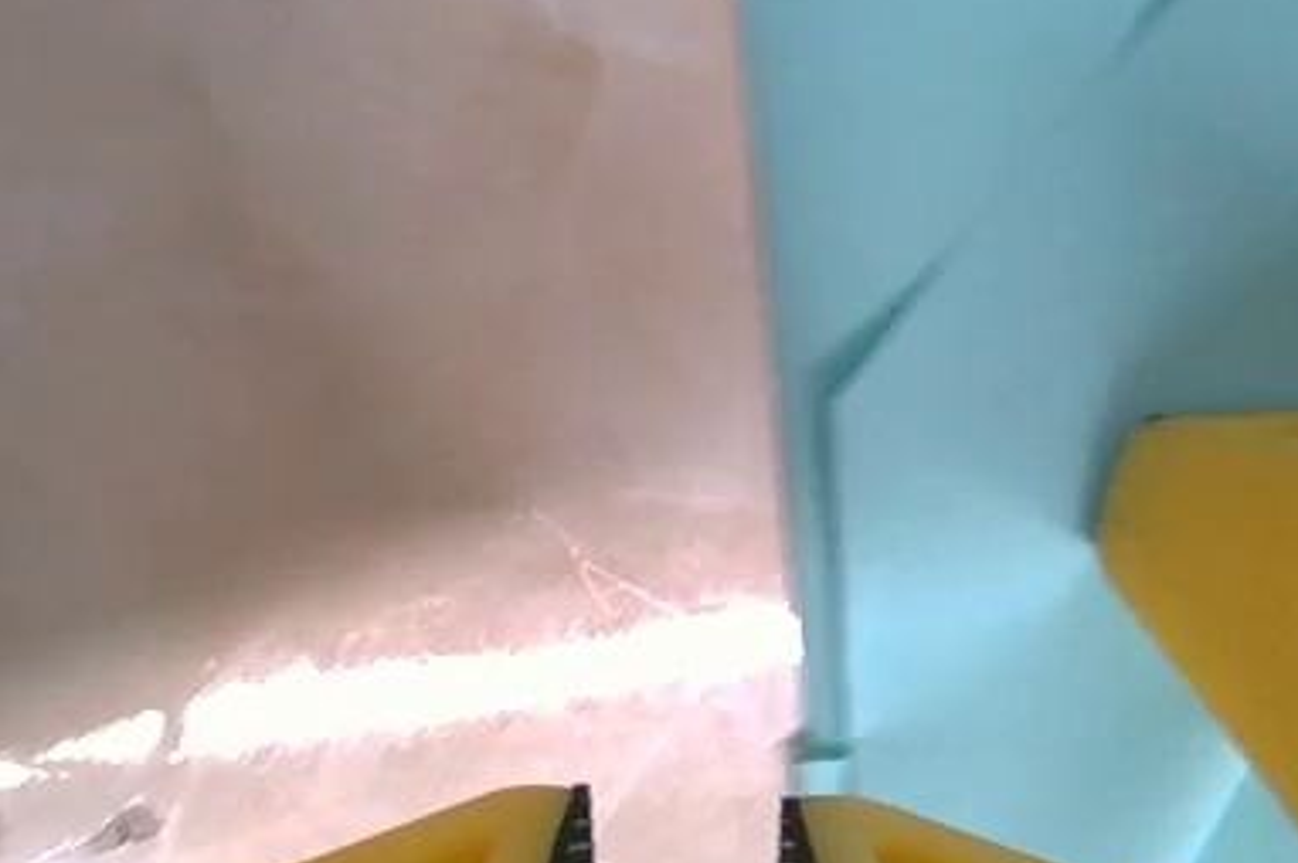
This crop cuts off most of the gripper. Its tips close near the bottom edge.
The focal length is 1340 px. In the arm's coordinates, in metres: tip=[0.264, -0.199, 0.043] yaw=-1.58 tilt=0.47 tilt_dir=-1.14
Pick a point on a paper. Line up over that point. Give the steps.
Paper: at (1238, 35)
Where the gripper would land: (533, 652)
Gap right in the picture ≈ 0.074 m
Gap up in the picture ≈ 0.056 m
Picture right, in the arm's axes = (cos(yaw), sin(yaw)) = (cos(-1.58), sin(-1.58)) = (-0.009, -1.000)
Picture up, in the arm's axes = (-sin(yaw), cos(yaw)) = (1.000, -0.009)
Move = gap right · picture right + gap up · picture up = 0.074 · (-0.009, -1.000) + 0.056 · (1.000, -0.009) = (0.055, -0.075) m
Target = tip + move = (0.264, -0.199) + (0.055, -0.075) = (0.319, -0.274) m
Length of the move = √(0.055² + (-0.075)²) = 0.093 m
Already lined up (within 0.02 m)? 0.093 ≥ 0.02, so no
